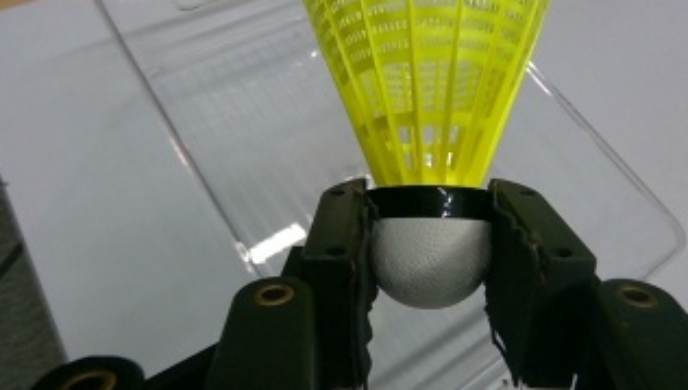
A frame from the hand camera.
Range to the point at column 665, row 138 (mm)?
300 mm

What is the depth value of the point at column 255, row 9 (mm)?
327 mm

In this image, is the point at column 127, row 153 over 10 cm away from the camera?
yes

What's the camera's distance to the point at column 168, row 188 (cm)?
26.2 cm

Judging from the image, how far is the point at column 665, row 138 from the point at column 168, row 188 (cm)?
31.4 cm

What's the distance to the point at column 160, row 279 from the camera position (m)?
0.240 m

